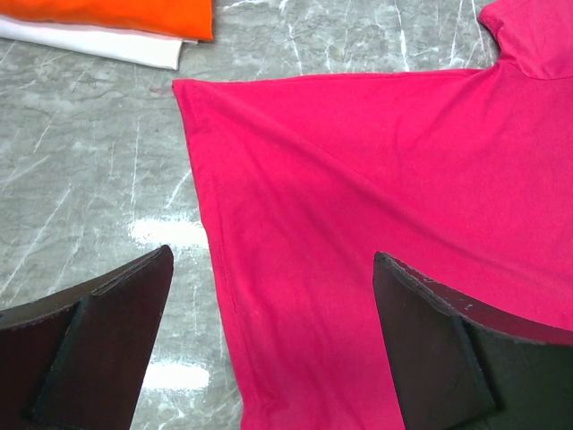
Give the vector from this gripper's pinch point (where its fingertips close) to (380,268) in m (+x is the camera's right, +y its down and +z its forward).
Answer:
(0.044, 0.003, -0.010)

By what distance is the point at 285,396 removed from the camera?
316mm

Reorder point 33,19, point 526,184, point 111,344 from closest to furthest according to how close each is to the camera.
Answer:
point 111,344 → point 33,19 → point 526,184

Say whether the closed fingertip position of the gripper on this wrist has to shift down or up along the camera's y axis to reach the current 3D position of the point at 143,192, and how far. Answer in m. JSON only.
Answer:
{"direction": "up", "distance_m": 0.042}

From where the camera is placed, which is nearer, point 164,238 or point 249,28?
point 164,238

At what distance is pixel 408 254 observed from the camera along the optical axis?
0.352 m

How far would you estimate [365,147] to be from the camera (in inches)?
14.49

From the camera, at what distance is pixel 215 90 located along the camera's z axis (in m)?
0.360

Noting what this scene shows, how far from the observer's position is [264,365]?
0.319 m

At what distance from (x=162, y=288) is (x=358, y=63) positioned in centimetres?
34.6

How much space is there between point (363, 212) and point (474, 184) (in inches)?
5.01

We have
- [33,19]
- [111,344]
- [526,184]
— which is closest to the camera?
[111,344]

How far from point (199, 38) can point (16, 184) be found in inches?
9.00

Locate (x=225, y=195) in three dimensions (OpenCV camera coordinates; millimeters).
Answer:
(-59, -21, 345)

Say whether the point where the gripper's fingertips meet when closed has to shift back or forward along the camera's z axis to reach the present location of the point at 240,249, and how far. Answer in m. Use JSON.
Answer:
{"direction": "forward", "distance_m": 0.187}

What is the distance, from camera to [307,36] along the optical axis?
389mm

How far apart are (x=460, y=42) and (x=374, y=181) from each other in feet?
0.686

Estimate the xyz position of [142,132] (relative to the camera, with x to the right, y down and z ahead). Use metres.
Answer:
(-0.143, -0.085, 0.350)

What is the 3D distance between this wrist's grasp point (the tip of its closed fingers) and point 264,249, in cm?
19.0

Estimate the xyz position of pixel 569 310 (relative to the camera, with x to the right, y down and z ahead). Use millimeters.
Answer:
(293, 96, 357)

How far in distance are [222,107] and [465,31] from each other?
0.996 feet

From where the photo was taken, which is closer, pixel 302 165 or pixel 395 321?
pixel 395 321

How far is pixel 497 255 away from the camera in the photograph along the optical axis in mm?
360

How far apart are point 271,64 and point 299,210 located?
16.4 centimetres

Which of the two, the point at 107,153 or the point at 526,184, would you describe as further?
the point at 526,184

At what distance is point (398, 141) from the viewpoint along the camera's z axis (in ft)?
1.227

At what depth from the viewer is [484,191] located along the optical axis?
371mm
